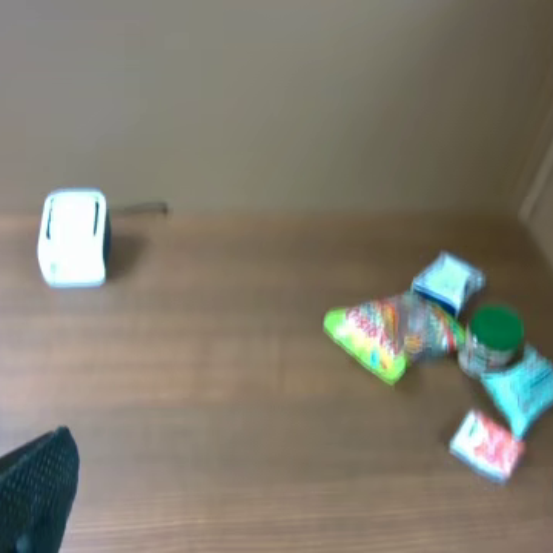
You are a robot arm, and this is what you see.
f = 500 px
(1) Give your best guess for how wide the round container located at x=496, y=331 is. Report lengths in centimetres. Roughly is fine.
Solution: 6 cm.
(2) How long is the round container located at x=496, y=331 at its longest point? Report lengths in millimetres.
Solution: 100 mm.
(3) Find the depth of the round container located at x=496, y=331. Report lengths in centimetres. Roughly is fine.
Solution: 65 cm.
